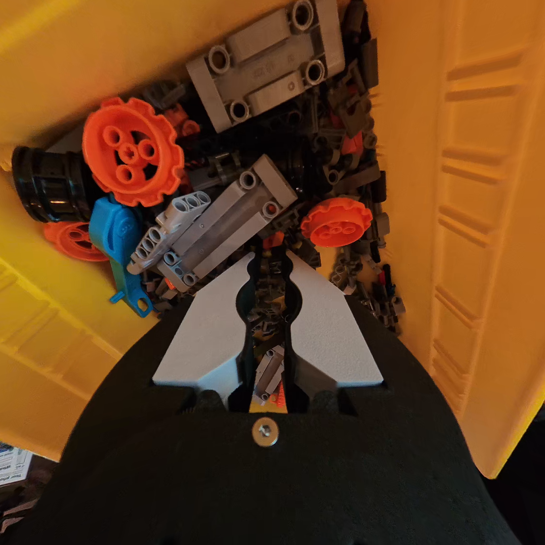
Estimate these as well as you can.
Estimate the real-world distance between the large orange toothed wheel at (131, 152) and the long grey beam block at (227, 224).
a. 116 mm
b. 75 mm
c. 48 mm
c. 48 mm
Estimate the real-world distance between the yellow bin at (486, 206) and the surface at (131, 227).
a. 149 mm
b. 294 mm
a. 149 mm
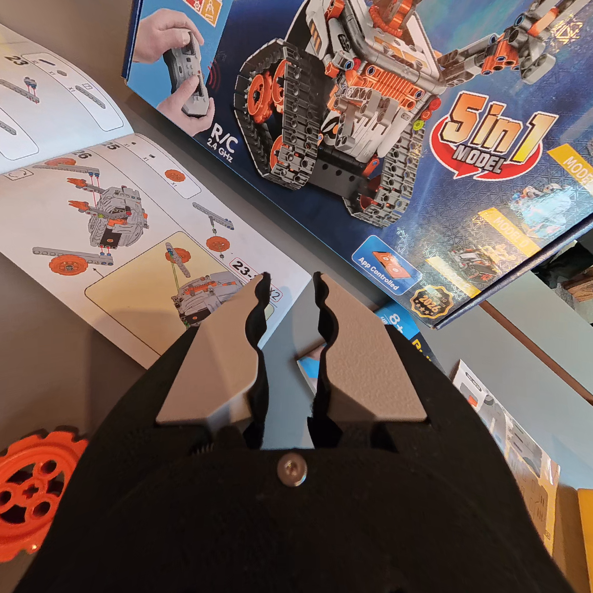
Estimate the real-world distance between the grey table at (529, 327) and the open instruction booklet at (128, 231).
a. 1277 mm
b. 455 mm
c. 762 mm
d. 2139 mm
b. 455 mm
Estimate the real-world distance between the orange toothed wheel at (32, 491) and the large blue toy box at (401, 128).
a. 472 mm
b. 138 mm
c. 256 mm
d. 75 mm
c. 256 mm
